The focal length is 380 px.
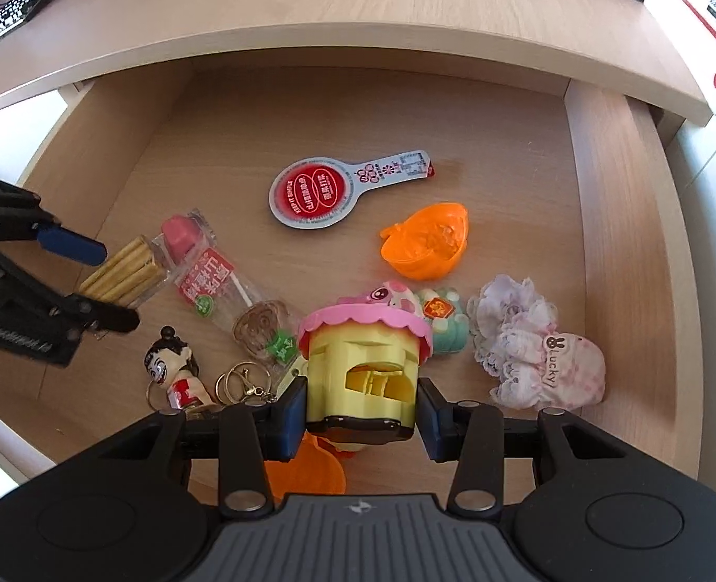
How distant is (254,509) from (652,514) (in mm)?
66

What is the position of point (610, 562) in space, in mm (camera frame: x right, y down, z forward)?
(35, 38, 36)

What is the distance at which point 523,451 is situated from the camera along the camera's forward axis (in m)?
0.084

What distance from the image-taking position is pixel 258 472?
64 mm

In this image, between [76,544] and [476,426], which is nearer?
[76,544]

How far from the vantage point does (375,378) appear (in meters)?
0.117

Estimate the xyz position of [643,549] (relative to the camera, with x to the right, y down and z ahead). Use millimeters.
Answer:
(42, 38, 36)

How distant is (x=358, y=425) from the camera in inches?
4.20

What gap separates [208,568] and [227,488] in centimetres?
1.9

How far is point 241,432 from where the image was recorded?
3.09 inches

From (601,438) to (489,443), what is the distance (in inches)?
1.06

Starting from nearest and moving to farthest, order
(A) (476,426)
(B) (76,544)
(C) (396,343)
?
(B) (76,544), (A) (476,426), (C) (396,343)

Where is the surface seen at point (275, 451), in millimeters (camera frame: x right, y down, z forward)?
(-21, 40, 90)

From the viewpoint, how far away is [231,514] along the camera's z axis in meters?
0.053

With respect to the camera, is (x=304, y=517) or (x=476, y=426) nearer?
(x=304, y=517)

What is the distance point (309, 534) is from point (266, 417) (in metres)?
0.051

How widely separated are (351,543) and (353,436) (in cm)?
6.4

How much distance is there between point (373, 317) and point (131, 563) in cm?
9.2

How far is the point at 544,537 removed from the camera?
1.74 inches

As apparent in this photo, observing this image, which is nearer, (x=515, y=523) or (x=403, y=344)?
(x=515, y=523)

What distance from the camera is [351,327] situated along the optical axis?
4.59 inches

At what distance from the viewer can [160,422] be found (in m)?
0.078

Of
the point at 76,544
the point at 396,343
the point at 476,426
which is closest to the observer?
the point at 76,544
